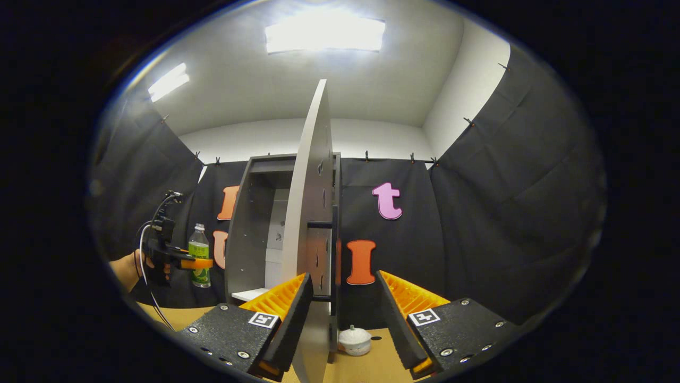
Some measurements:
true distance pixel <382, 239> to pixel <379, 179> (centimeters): 38
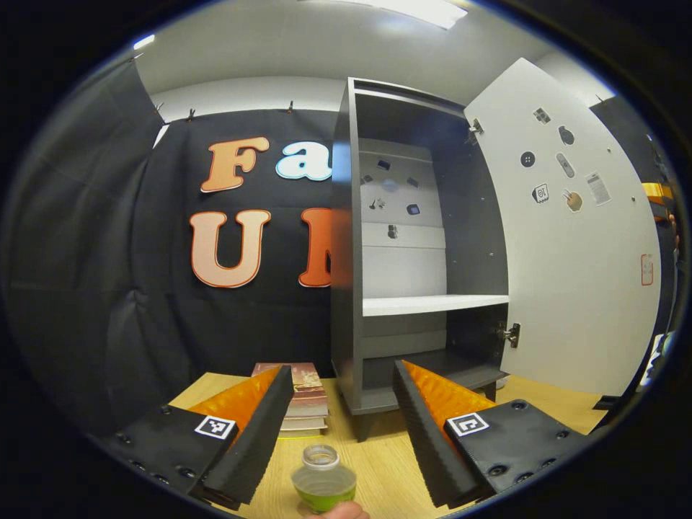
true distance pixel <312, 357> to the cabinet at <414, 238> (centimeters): 56
